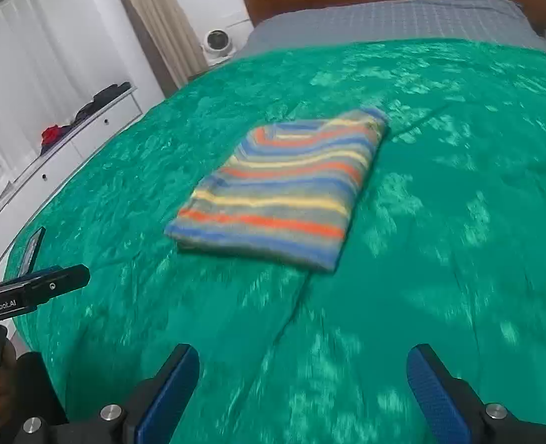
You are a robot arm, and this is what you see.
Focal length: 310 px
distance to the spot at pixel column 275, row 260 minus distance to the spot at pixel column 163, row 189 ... -8in.
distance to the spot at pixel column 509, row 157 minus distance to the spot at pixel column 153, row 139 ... -18in.
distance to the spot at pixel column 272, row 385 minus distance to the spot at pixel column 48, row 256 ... -12in.
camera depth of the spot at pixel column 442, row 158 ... 12in.
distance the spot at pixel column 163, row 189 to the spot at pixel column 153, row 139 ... 12in.
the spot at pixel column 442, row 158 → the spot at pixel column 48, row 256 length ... 27in.
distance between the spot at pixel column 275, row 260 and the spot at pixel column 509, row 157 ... 12in.
